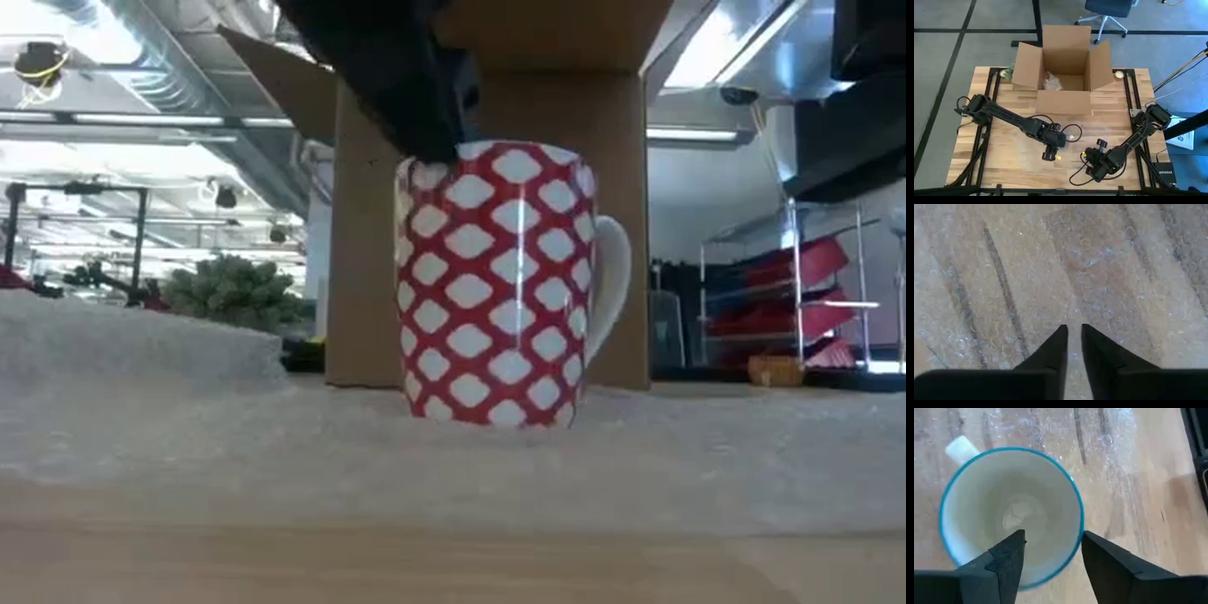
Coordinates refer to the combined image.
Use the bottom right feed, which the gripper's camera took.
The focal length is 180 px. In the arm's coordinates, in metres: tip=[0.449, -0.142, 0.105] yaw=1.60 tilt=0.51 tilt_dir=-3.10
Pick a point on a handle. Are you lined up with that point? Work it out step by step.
Handle: at (961, 448)
Going straight down, the gripper lands at: (1047, 537)
Error right in the picture ≈ -0.104 m
Error up in the picture ≈ 0.107 m
Picture right, in the arm's axes = (cos(yaw), sin(yaw)) = (cos(1.60), sin(1.60)) = (-0.029, 1.000)
Picture up, in the arm's axes = (-sin(yaw), cos(yaw)) = (-1.000, -0.029)
Move = error right × picture right + error up × picture up = -0.104 × (-0.029, 1.000) + 0.107 × (-1.000, -0.029) = (-0.104, -0.107) m
Goal = tip + move = (0.449, -0.142) + (-0.104, -0.107) = (0.345, -0.249) m
Length of the move = √((-0.104)² + (-0.107)²) = 0.149 m
Lined up (within 0.02 m)? 0.149 ≥ 0.02, so no
